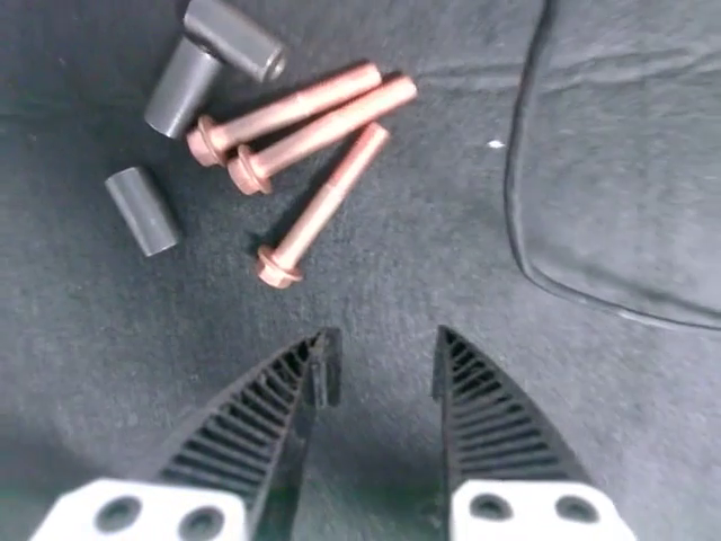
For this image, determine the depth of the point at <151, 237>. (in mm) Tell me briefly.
The point at <151, 237> lies at roughly 229 millimeters from the camera.
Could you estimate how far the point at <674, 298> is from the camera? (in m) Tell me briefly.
From the lens, the point at <674, 298> is about 0.207 meters away.
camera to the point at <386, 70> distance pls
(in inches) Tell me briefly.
The depth of the point at <386, 70> is 8.2 inches.
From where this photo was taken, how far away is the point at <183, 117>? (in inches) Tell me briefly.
The estimated depth of the point at <183, 117> from the camera is 8.3 inches.
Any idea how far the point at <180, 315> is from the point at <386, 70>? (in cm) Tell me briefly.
The Euclidean distance from the point at <180, 315> to the point at <386, 70> measures 15.3 centimeters.
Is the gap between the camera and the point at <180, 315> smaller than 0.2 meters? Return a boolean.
false
